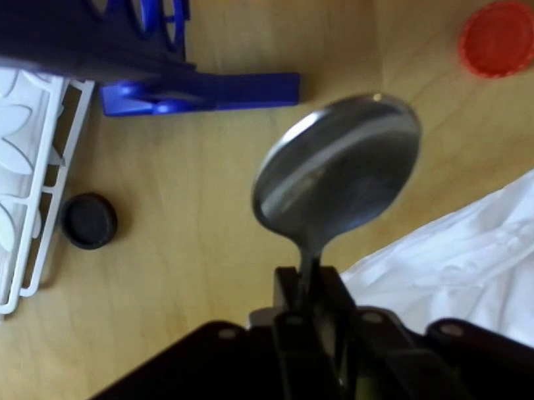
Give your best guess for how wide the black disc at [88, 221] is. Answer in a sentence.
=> A grasp on the black disc at [88, 221] requires a jaw opening of about 32 millimetres.
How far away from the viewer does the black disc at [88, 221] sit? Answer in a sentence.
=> The range from the camera to the black disc at [88, 221] is 269 millimetres.
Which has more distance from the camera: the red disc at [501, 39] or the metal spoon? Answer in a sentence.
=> Of the metal spoon and the red disc at [501, 39], the more remote from the camera is the red disc.
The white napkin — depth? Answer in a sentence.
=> The z-distance from the camera to the white napkin is 233 millimetres.
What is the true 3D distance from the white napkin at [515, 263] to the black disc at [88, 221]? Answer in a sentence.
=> Going straight from the white napkin to the black disc at [88, 221] covers 220 millimetres.
